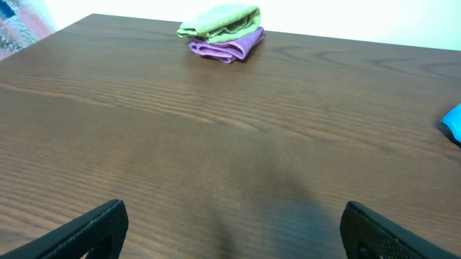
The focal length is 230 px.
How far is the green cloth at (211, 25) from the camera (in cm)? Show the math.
Actual span ≈ 17.0 cm
Edges: (178, 33), (260, 14)
Span in the image = √((260 - 178)² + (33 - 14)²) = 84 px
Depth = focal length × actual span / span in the image = 230 × 17.0 / 84 = 46.5 cm
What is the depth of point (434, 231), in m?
0.227
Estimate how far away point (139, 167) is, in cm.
27.9
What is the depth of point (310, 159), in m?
0.289
